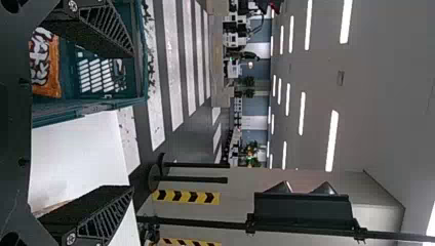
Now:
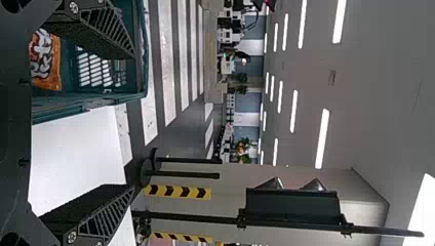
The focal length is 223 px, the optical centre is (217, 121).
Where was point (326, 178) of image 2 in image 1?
[337, 182]
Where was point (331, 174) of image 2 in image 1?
[343, 177]
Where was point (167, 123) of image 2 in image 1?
[175, 128]
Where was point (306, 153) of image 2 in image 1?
[315, 155]
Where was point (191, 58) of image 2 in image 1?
[197, 63]
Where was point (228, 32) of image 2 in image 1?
[234, 36]
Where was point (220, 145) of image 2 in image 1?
[228, 149]
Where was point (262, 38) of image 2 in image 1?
[268, 41]
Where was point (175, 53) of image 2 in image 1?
[181, 58]
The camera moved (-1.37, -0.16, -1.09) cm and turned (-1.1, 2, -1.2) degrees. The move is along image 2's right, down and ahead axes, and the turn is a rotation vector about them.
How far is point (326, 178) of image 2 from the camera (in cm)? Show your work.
Same point in image 1: (337, 182)
Lens distortion: small
With the camera's turn undone = (337, 182) rotated by (1.1, -2, 1.2) degrees = (325, 179)
Shift in x = 325 - 326 = -1 px, too small to triangulate
Estimated depth ≈ 282.1 cm
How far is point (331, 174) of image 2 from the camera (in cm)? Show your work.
Same point in image 1: (343, 177)
Lens distortion: small
With the camera's turn undone = (343, 177) rotated by (1.1, -2, 1.2) degrees = (331, 174)
Shift in x = 331 - 331 = 0 px, too small to triangulate
Estimated depth ≈ 291.8 cm
